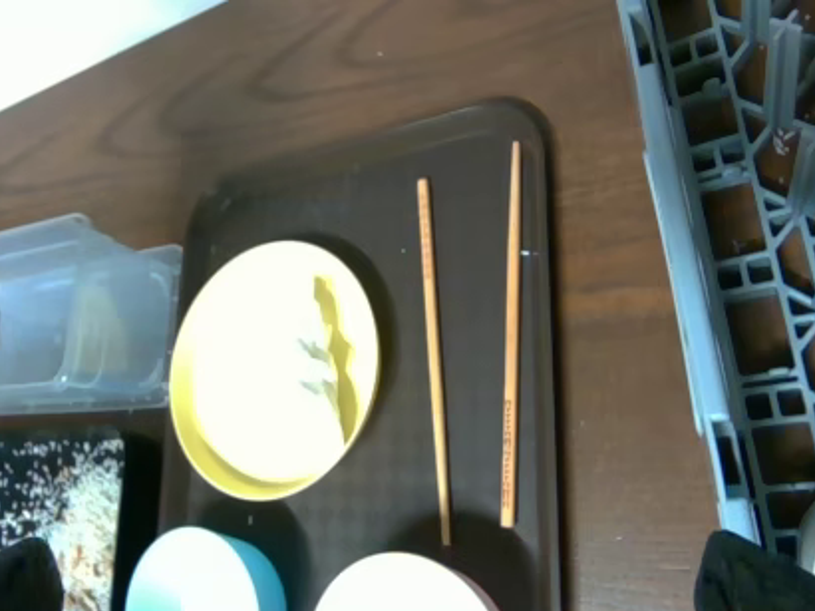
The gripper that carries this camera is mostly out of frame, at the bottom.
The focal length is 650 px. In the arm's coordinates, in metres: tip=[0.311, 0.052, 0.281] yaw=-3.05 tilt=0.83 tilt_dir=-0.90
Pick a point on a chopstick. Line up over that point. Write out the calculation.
Chopstick: pixel (422, 186)
Going straight down, the gripper lands at: (646, 536)
Error right in the picture: about -0.121 m
Error up in the picture: about 0.227 m
Picture right, in the arm's axes = (cos(yaw), sin(yaw)) = (cos(-3.05), sin(-3.05)) = (-0.996, -0.091)
Picture up, in the arm's axes = (-sin(yaw), cos(yaw)) = (0.091, -0.996)
Move = error right * picture right + error up * picture up = -0.121 * (-0.996, -0.091) + 0.227 * (0.091, -0.996) = (0.141, -0.215) m
Target = tip + move = (0.311, 0.052) + (0.141, -0.215) = (0.452, -0.163) m
Length of the move = sqrt(0.141^2 + (-0.215)^2) = 0.257 m
Lined up before the move (within 0.02 m)? 0.257 >= 0.02, so no
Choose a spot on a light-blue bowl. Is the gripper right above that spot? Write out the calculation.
Light-blue bowl: pixel (205, 608)
Going straight down, the gripper lands at: (646, 536)
Error right in the picture: about -0.291 m
Error up in the picture: about -0.057 m
Picture right, in the arm's axes = (cos(yaw), sin(yaw)) = (cos(-3.05), sin(-3.05)) = (-0.996, -0.091)
Picture up, in the arm's axes = (-sin(yaw), cos(yaw)) = (0.091, -0.996)
Move = error right * picture right + error up * picture up = -0.291 * (-0.996, -0.091) + (-0.057) * (0.091, -0.996) = (0.285, 0.083) m
Target = tip + move = (0.311, 0.052) + (0.285, 0.083) = (0.596, 0.135) m
Length of the move = sqrt(0.285^2 + 0.083^2) = 0.297 m
Lined up (within 0.02 m)? 0.297 >= 0.02, so no
